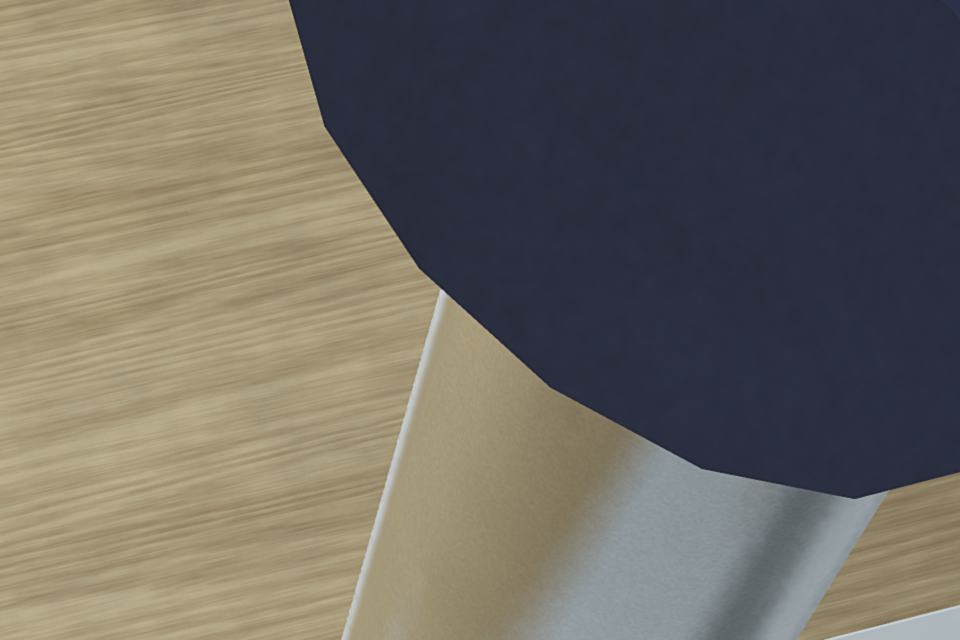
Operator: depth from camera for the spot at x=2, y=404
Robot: about 68.6 in
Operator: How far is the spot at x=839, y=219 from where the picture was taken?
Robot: about 10.4 in
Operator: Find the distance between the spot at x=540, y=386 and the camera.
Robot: about 13.7 in
